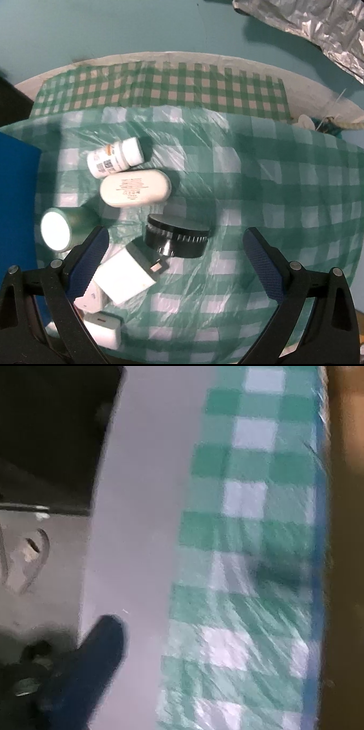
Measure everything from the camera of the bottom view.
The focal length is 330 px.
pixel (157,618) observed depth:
25.5 cm
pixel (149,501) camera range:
27.2 cm
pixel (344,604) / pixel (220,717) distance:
12.8 cm
